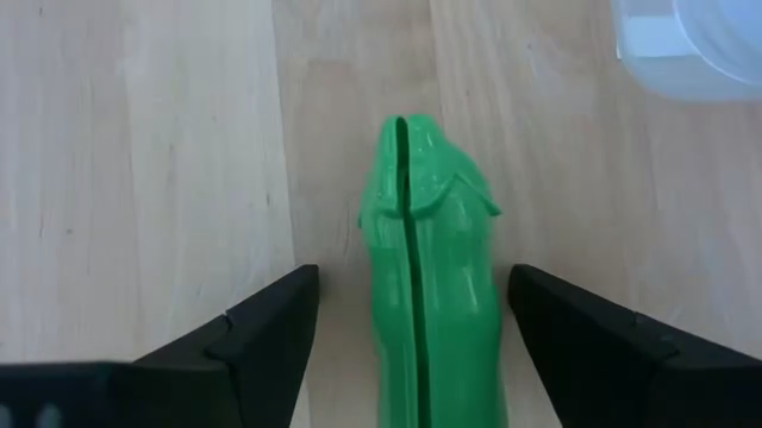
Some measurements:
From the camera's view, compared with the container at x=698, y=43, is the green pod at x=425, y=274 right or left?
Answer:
Left
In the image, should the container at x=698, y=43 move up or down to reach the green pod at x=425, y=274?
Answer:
Down
